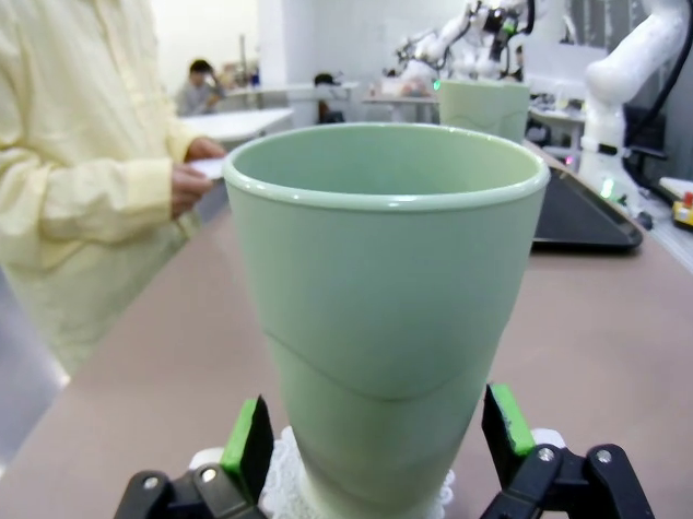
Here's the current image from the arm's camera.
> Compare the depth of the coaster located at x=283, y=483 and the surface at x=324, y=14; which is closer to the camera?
coaster located at x=283, y=483
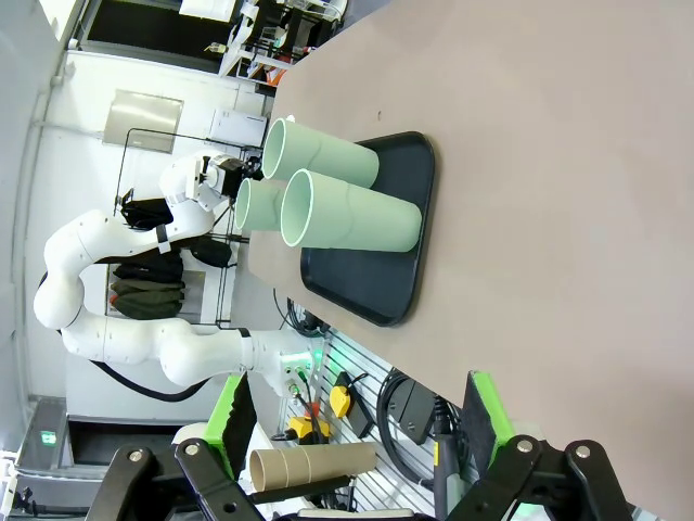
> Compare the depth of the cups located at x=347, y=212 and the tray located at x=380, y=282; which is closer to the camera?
cups
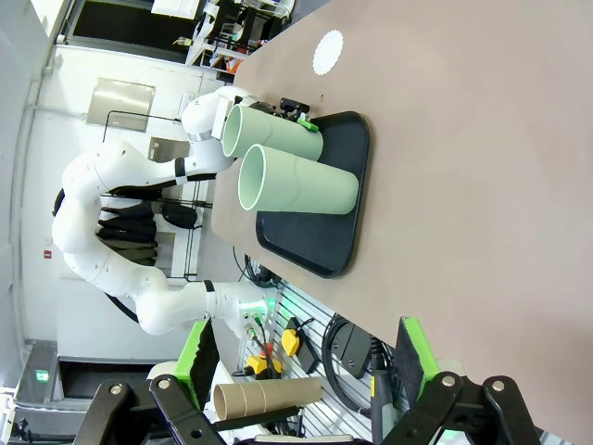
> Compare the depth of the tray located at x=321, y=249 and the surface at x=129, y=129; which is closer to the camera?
tray located at x=321, y=249
